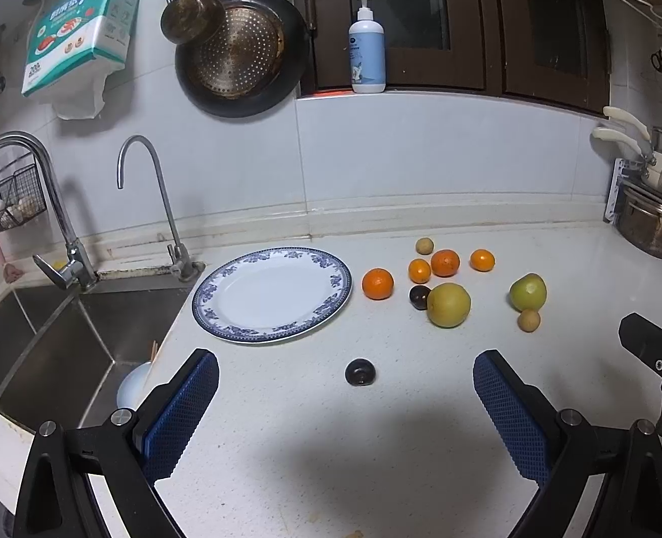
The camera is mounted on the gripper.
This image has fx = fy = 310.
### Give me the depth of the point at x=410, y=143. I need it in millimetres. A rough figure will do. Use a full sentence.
The camera sees the point at x=410, y=143 at a depth of 489 mm.

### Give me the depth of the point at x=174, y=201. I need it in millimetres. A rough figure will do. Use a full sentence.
The camera sees the point at x=174, y=201 at a depth of 535 mm.

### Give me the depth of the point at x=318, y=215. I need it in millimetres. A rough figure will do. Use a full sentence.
The camera sees the point at x=318, y=215 at a depth of 543 mm.

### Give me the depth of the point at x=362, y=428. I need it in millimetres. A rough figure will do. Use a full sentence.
The camera sees the point at x=362, y=428 at a depth of 235 mm.

